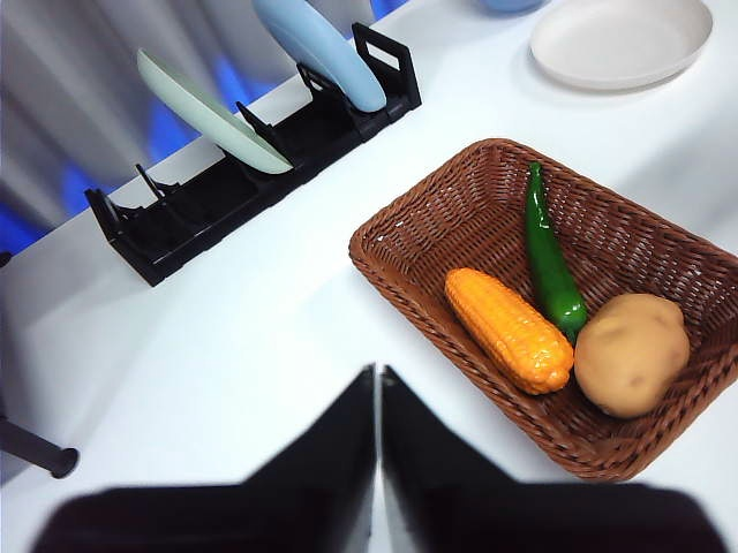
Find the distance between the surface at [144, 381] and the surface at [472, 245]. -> 13.7 inches.
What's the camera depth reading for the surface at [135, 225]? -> 24.5 inches.
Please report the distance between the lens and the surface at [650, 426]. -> 12.4 inches.
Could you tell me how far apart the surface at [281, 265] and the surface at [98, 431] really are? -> 9.3 inches.
